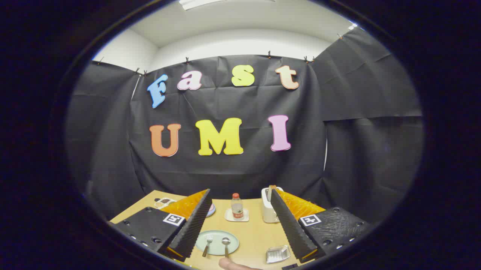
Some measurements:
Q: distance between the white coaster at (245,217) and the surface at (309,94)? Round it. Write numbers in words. one hundred seventeen centimetres
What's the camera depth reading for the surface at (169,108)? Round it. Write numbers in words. ninety centimetres
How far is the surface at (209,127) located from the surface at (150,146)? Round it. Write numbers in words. sixty-three centimetres
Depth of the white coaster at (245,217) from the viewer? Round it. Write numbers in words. fifty-four centimetres
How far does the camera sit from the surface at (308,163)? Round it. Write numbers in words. eighty-seven centimetres
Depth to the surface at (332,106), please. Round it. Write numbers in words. seventy-five centimetres
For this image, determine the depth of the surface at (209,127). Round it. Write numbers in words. ninety centimetres
